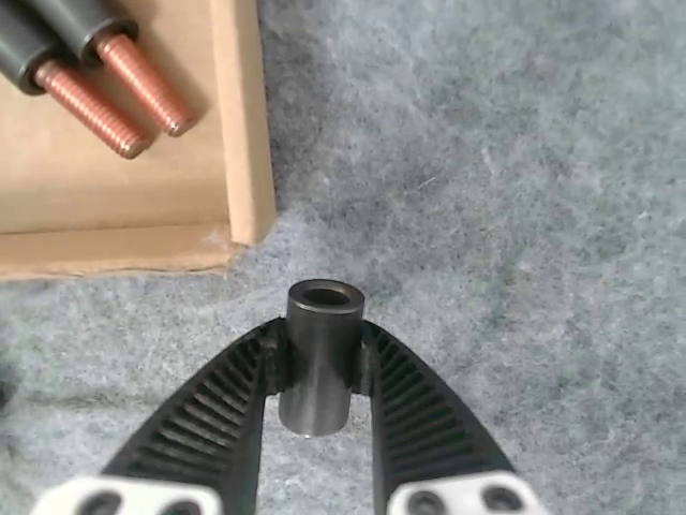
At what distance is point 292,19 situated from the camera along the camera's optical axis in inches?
5.42

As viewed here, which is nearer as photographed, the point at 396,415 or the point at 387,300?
the point at 396,415

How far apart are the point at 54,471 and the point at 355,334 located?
124mm

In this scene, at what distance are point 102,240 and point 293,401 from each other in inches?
2.69

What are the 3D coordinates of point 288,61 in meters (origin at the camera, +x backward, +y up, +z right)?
(-0.140, 0.057, -0.019)

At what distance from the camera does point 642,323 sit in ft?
0.487

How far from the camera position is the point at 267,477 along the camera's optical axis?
162 millimetres

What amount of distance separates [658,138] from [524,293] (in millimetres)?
58

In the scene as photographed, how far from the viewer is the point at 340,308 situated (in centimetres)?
11.6

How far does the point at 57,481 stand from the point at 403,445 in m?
0.140

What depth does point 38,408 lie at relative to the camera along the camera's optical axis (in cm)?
16.1

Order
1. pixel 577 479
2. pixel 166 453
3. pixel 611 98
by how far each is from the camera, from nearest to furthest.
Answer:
pixel 166 453, pixel 611 98, pixel 577 479

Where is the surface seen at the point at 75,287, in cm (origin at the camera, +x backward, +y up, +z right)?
(-15.4, -0.9, -8.9)

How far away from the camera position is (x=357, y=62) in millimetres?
139

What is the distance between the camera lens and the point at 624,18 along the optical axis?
134mm

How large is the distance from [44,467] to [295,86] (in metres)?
0.151

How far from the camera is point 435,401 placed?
9.8cm

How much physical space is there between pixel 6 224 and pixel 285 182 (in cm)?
8.8

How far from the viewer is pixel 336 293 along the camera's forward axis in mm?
127

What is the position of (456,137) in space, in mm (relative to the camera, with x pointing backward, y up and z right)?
(-141, 35, 30)

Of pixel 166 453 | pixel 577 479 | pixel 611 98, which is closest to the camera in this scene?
pixel 166 453

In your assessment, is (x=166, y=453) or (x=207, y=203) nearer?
(x=166, y=453)
